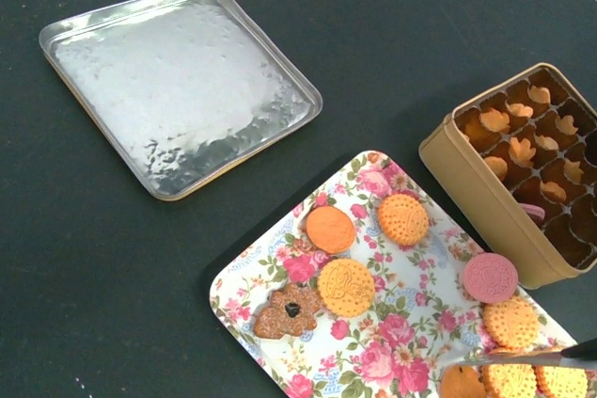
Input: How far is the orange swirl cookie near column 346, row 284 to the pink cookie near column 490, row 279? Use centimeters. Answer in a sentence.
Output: Going straight from the orange swirl cookie near column 346, row 284 to the pink cookie near column 490, row 279 covers 13.4 cm.
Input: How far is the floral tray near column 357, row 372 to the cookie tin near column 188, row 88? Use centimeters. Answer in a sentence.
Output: Going straight from the floral tray near column 357, row 372 to the cookie tin near column 188, row 88 covers 27.9 cm.
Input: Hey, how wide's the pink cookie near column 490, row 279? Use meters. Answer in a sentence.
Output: To fit around the pink cookie near column 490, row 279, the fingers should spread 0.045 m.
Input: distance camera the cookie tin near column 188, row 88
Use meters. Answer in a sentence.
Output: Relative to the camera, the cookie tin near column 188, row 88 sits at a depth of 0.364 m.
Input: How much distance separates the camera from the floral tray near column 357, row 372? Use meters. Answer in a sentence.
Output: Relative to the camera, the floral tray near column 357, row 372 sits at a depth of 0.309 m.
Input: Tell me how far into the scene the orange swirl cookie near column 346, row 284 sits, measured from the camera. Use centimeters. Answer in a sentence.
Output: The orange swirl cookie near column 346, row 284 has a depth from the camera of 32.5 cm.
